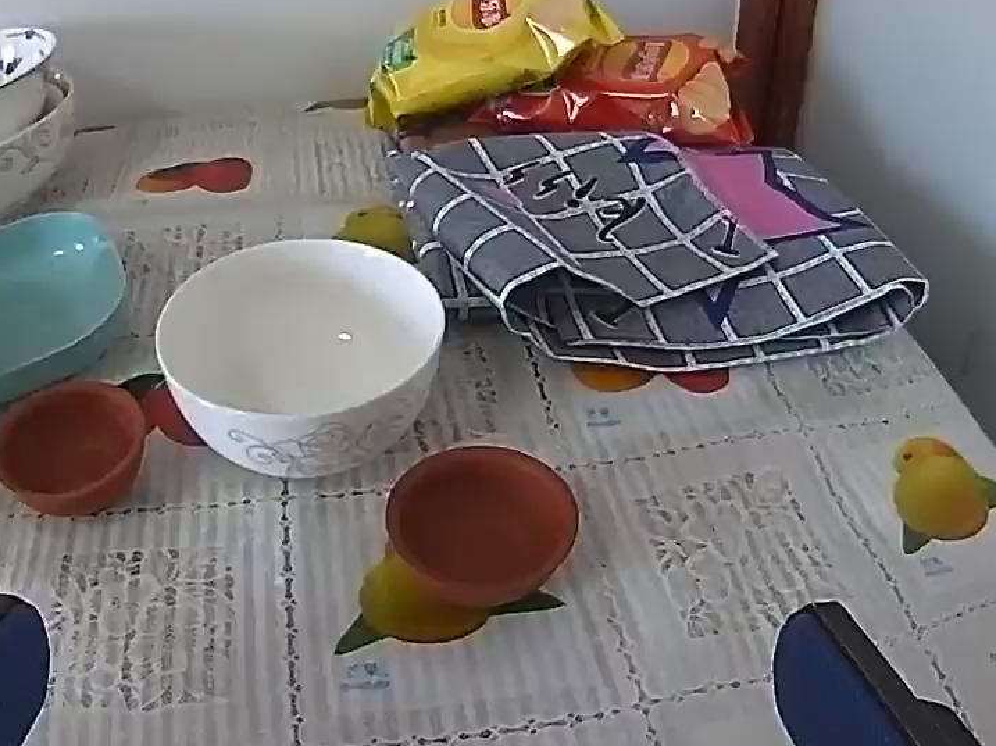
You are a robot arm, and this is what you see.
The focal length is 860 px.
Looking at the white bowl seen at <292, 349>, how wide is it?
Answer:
Maybe 11.9 cm.
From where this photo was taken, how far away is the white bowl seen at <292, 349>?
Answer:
40.5 cm, roughly.
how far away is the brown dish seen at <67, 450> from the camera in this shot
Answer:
36.7 cm, roughly.
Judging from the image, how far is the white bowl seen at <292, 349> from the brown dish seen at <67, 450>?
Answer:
About 11.7 cm apart.
